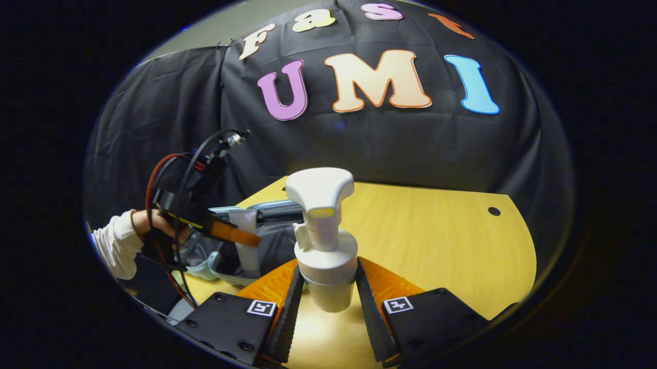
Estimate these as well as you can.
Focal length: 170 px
The white pump bottle near <323, 240> sits 9.2 centimetres from the camera.
Pixel <362, 164> sits 64.4 centimetres from the camera.
Pixel <377, 241> sits 38.6 centimetres from the camera.
Pixel <281, 309> sits 6.4 centimetres from the camera.
Pixel <327, 147> sits 66.7 centimetres from the camera.
Pixel <254, 190> sits 104.2 centimetres from the camera.
The actual distance between the white pump bottle near <323, 240> and pixel <275, 291> is close to 5.2 centimetres.
